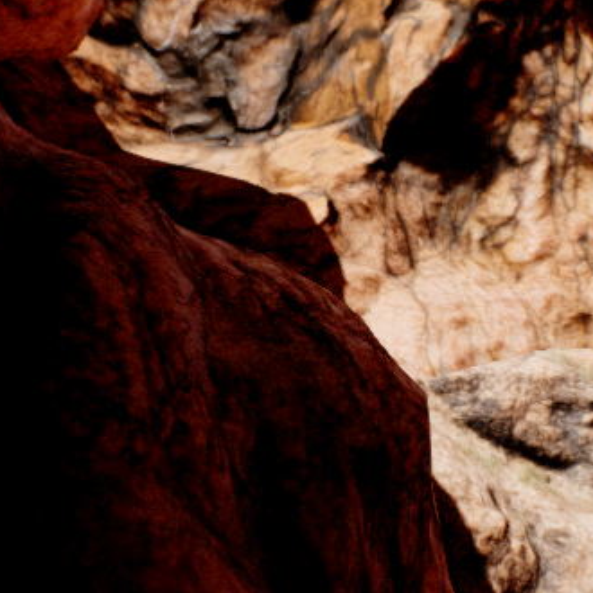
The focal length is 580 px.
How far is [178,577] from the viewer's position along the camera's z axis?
2010 mm

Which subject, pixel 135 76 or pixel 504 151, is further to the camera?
pixel 135 76

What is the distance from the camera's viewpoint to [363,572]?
2.79 m

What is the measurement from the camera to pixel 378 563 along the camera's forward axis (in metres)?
2.88

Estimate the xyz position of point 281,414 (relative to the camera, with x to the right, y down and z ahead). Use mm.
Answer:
(-78, 663, 3181)

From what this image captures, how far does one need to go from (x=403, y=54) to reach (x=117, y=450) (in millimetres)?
12964

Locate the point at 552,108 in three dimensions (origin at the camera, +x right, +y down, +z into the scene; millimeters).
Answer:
(6154, -4465, 13606)

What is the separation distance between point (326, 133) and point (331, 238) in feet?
12.9

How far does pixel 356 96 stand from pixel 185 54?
500cm

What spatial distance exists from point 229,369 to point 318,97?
41.1 feet

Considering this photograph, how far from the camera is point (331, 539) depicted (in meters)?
2.77

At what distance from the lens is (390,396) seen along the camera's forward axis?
3.53 meters

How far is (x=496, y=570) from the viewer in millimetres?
6171

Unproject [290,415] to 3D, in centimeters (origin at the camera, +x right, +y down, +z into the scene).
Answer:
(-3, 67, 319)

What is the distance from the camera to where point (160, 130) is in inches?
592

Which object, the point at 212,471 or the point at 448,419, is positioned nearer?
the point at 212,471

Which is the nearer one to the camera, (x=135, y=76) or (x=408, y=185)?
(x=408, y=185)

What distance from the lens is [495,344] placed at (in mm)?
10389

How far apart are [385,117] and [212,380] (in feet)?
37.5

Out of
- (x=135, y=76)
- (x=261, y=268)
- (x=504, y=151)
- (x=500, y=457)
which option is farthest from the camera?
(x=135, y=76)

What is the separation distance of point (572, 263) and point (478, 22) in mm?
5782

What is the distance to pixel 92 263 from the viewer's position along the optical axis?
275 cm

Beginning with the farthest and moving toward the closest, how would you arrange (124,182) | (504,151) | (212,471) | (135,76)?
(135,76) > (504,151) > (124,182) > (212,471)
